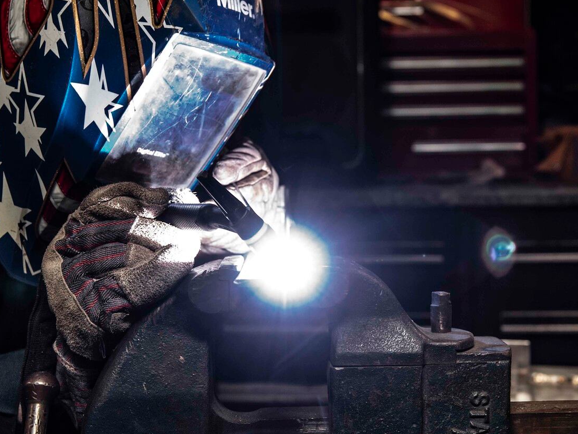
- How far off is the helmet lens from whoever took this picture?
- The z-distance from the camera to the helmet lens is 105.2 cm.
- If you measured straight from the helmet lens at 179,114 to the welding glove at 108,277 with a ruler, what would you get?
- The distance of the helmet lens at 179,114 from the welding glove at 108,277 is about 20.1 cm.
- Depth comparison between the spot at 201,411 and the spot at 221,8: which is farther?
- Between the spot at 201,411 and the spot at 221,8, the one lying at greater depth is the spot at 221,8.
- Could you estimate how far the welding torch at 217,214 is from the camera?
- The distance from the camera to the welding torch at 217,214 is 97.5 cm.
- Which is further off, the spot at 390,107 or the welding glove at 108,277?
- Depth comparison of the spot at 390,107 and the welding glove at 108,277: the farther is the spot at 390,107.
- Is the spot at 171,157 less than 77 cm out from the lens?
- no
